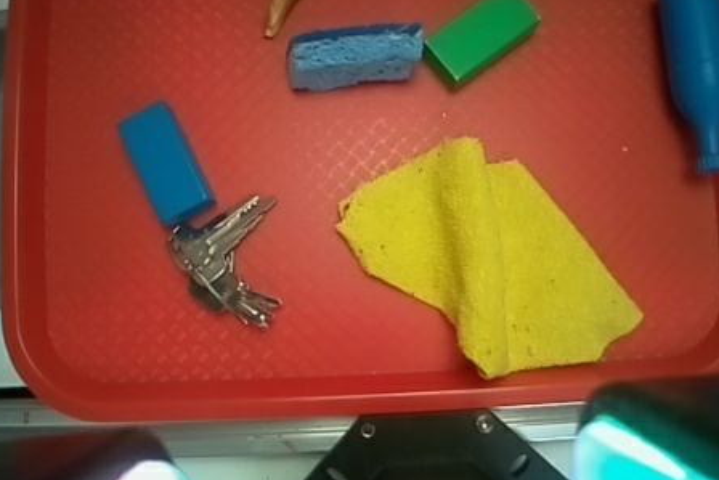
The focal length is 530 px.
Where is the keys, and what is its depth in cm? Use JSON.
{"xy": [222, 259], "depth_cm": 27.8}
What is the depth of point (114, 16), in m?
0.292
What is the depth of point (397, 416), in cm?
26.3
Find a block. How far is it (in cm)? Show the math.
Pixel: (166, 162)
Endpoints: (138, 110), (190, 215)
Size in the image = √((190 - 138)² + (215 - 110)²) = 117 px
True size ≈ 6.4 cm
Depth = focal length · true size / size in the image = 530 · 6.4 / 117 = 29.0 cm
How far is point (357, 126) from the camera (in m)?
0.290
